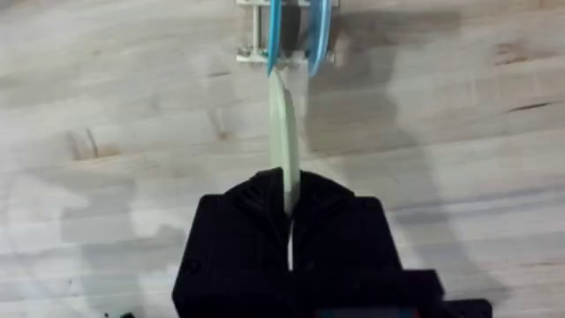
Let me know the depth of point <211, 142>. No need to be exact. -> Roughly 18 inches
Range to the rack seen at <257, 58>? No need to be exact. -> Roughly 16 inches
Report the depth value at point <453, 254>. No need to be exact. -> Roughly 18 inches
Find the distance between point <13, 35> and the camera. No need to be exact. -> Roughly 18 inches
